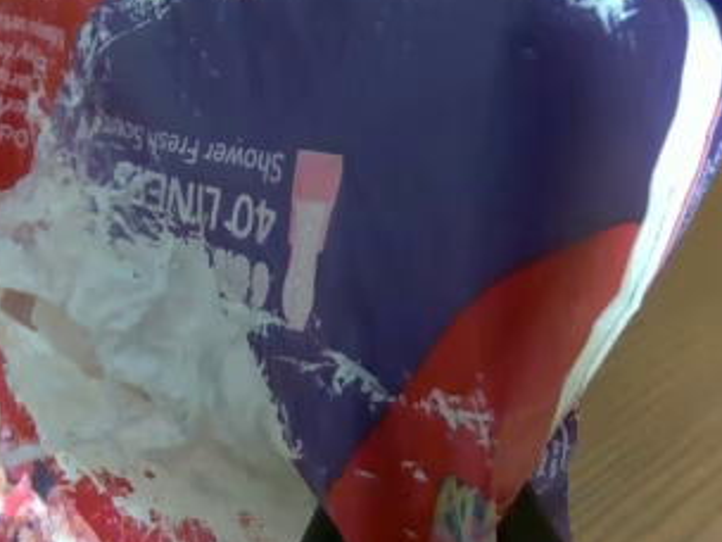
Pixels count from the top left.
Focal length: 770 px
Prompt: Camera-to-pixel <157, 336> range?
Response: 102 mm

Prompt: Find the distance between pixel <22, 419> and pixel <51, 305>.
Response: 32 mm

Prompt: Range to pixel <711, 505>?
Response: 305 mm

